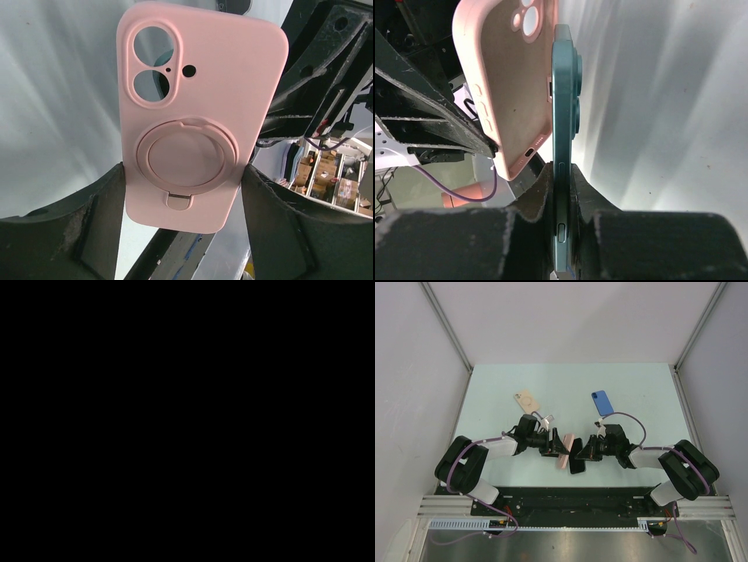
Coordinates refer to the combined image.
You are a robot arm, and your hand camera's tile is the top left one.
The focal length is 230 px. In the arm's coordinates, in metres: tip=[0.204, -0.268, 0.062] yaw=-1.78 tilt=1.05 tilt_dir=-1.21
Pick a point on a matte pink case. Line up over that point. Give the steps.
Matte pink case: pixel (227, 81)
Where the gripper would land: (185, 168)
Offset right in the image ≈ -0.007 m (measured parallel to the ground, though from here the point appears right of the landing spot)
Offset up in the image ≈ 0.059 m
Image right, in the arm's axes = (cos(yaw), sin(yaw)) = (cos(-1.78), sin(-1.78)) = (-0.208, -0.978)
Image up, in the arm's axes = (-sin(yaw), cos(yaw)) = (0.978, -0.208)
Move = offset right · image right + offset up · image up = -0.007 · (-0.208, -0.978) + 0.059 · (0.978, -0.208) = (0.059, -0.005) m
New position = tip + move = (0.204, -0.268) + (0.059, -0.005) = (0.263, -0.273) m
Length of the move = √(0.059² + (-0.005)²) = 0.059 m
Lined up before moving (within 0.02 m)? 0.059 ≥ 0.02, so no
